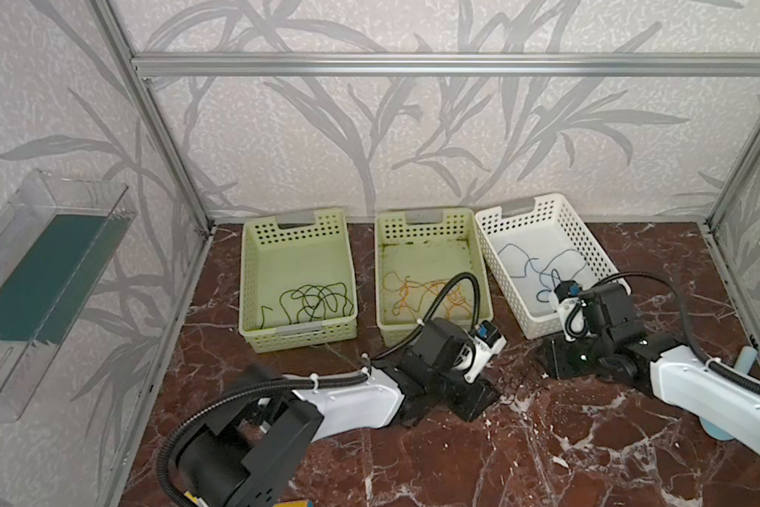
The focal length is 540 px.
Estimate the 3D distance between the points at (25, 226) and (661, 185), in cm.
118.8
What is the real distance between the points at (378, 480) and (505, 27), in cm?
79.6
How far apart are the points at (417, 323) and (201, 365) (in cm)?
49.7
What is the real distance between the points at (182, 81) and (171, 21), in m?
0.114
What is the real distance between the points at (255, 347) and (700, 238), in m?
0.989
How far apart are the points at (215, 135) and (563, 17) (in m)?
0.713
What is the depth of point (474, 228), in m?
1.112
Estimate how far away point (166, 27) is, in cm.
92.9
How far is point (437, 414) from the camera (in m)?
0.939
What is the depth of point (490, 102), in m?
1.058
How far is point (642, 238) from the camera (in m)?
1.213
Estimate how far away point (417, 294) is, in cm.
110.5
